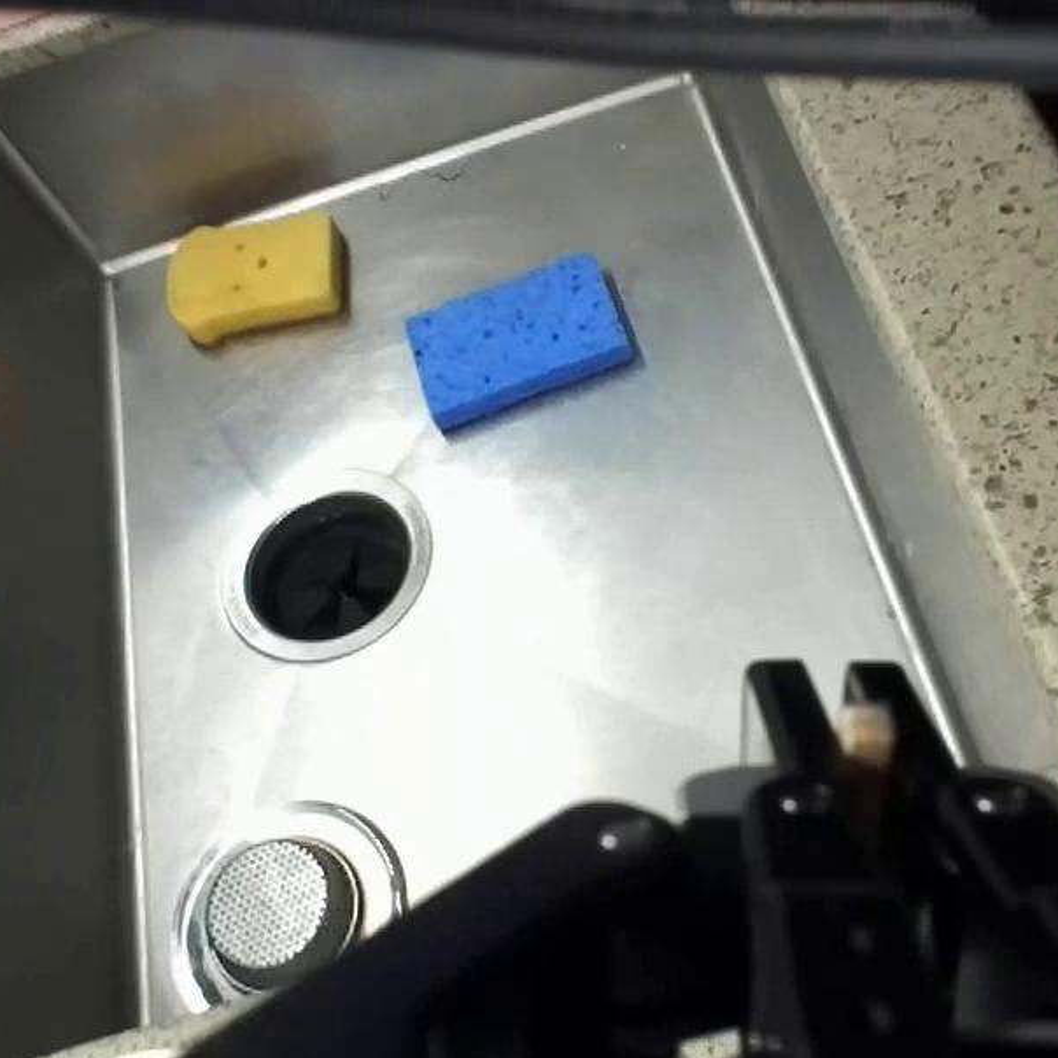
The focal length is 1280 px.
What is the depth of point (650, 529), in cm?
63.6
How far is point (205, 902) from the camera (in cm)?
57.3
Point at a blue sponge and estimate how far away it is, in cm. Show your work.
Pixel: (531, 335)
Edges: (419, 377), (615, 302)
Size in pixels = √((615 − 419)² + (377 − 302)²) = 210 px
Real size ≈ 11.2 cm
Distance = focal length × real size ÷ size in pixels = 1280 × 11.2 ÷ 210 = 68.3 cm
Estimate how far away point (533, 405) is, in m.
0.685
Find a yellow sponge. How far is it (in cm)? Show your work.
Pixel: (251, 268)
Edges: (164, 296), (338, 253)
Size in pixels = √((338 − 164)² + (296 − 253)²) = 179 px
Real size ≈ 10.5 cm
Distance = focal length × real size ÷ size in pixels = 1280 × 10.5 ÷ 179 = 75.1 cm
